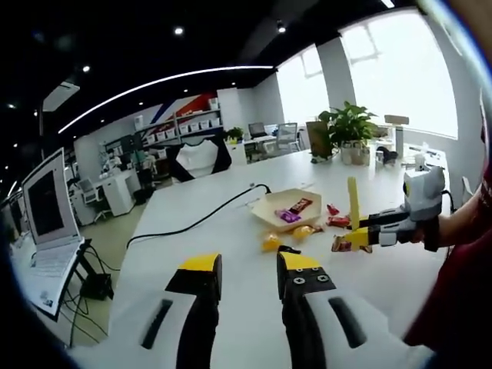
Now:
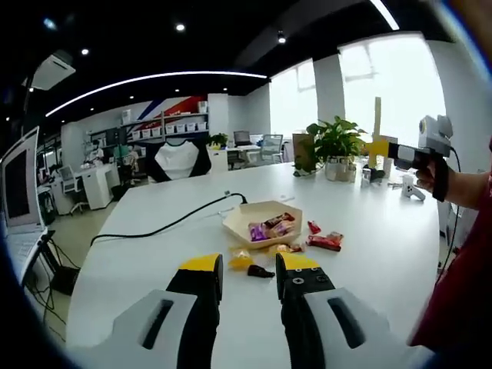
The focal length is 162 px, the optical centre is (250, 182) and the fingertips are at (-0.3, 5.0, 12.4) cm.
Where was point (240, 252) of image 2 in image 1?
[269, 235]
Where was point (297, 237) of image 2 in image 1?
[317, 219]
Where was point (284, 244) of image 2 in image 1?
[307, 226]
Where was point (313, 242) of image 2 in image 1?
[332, 222]
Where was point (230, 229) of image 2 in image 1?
[258, 217]
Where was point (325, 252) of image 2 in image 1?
[343, 231]
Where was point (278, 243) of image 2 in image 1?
[302, 225]
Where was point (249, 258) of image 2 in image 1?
[278, 240]
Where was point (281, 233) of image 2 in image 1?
[303, 216]
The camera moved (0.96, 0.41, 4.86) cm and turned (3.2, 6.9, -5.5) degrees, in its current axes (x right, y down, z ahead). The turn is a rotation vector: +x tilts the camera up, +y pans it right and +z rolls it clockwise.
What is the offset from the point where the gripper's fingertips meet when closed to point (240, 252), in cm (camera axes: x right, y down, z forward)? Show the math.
In image 1: (269, 235)
Lens distortion: small
Corrected for the turn = (269, 235) rotated by (-3.2, -6.9, 5.5) degrees = (244, 246)
Disparity in y = 246 - 252 = -6 px, too small to triangulate
Estimated depth ≈ 29.9 cm
Right of the camera ≈ -2.1 cm
Down from the camera ≈ 13.9 cm
Offset = (right, down, depth) - fingertips = (-2.1, 13.9, 29.9) - (-0.3, 5.0, 12.4) = (-1.8, 8.9, 17.5) cm
Between the fingers? no
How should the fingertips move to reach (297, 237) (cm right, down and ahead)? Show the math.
In image 1: (317, 219)
Lens distortion: small
Corrected for the turn = (317, 219) rotated by (-3.2, -6.9, 5.5) degrees = (292, 232)
Disparity in x = 292 - 297 = -5 px, too small to triangulate
Estimated depth ≈ 34.0 cm
Right of the camera ≈ 10.4 cm
Down from the camera ≈ 12.3 cm
Offset = (right, down, depth) - fingertips = (10.4, 12.3, 34.0) - (-0.3, 5.0, 12.4) = (10.7, 7.3, 21.6) cm
Between the fingers? no
